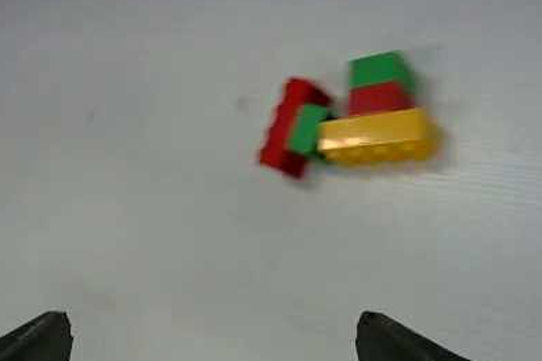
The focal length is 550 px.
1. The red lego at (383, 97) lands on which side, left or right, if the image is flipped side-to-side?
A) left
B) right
A
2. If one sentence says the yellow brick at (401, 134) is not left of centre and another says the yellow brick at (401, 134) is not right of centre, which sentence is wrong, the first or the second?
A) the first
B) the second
B
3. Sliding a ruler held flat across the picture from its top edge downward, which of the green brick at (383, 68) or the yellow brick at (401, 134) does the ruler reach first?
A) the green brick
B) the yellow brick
A
